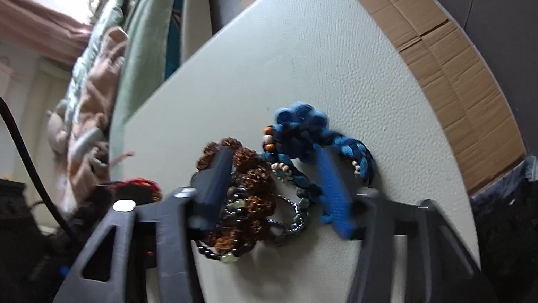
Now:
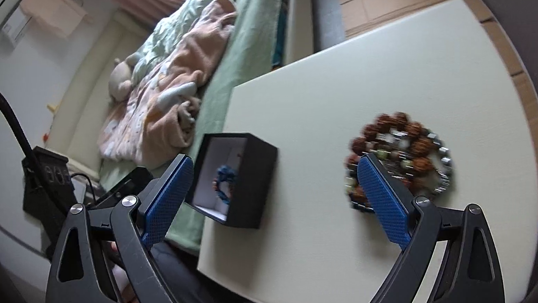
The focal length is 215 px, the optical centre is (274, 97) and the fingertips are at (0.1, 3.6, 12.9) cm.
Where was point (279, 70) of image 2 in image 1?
[158, 93]
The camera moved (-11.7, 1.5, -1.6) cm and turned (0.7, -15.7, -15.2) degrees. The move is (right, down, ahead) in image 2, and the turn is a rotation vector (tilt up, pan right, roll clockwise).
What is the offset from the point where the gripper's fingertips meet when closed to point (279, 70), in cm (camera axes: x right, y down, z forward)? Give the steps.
Same point in image 1: (158, 93)
Lens distortion: too large to triangulate
Depth by eye ≈ 36.3 cm
Right of the camera = (x - centre x) · depth / focal length = (279 - 274) · 36.3 / 215 = 0.8 cm
Down from the camera = (y - centre y) · depth / focal length = (70 - 97) · 36.3 / 215 = -4.6 cm
From the fingertips = (right, down, depth) - fingertips = (0.8, -4.6, 36.3) - (0.1, 3.6, 12.9) = (0.7, -8.2, 23.4) cm
Would the fingertips close on that exact spot? no
